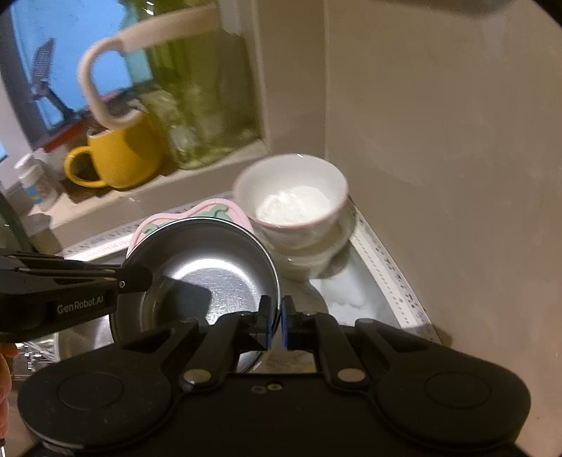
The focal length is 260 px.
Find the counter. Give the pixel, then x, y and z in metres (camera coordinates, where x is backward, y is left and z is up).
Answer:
(351, 281), at (-0.324, -0.098, -0.056)

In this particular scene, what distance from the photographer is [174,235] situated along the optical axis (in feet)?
0.609

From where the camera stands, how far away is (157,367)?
0.056 m

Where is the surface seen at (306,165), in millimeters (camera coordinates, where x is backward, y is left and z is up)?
(-295, -35, 85)

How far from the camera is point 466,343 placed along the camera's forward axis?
157 millimetres

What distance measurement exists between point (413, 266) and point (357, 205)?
111 mm

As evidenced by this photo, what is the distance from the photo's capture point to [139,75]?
0.214 m

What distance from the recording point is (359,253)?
288 millimetres

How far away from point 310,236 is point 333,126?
0.146 meters

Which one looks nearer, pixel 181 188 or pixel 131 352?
pixel 131 352

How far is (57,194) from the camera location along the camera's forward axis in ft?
1.023

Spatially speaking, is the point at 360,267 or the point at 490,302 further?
the point at 360,267

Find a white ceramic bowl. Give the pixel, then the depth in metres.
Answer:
(292, 197), 0.314 metres

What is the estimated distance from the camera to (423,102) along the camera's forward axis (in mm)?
143

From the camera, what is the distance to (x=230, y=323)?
0.295 feet

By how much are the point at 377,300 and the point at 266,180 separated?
0.189m

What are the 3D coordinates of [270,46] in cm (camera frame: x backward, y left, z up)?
(-21.7, 0.5, 19.7)

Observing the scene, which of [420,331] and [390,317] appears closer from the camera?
[420,331]

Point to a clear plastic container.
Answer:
[316, 253]

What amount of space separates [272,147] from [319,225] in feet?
0.443
